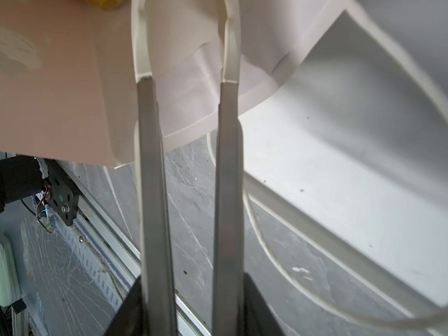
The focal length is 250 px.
(1) Tell me how much farther the gripper must advance to line up with the tray located at (400, 119). [mm]
Solution: About 57 millimetres.
(2) From the wrist camera's point of view, how high or low is the tray located at (400, 119) relative to the gripper's aim? [mm]
Solution: That's 39 millimetres up, gripper frame.
(3) need to line the fingers up with the tray located at (400, 119), which way, left or right?
Solution: It's right for the tray located at (400, 119).
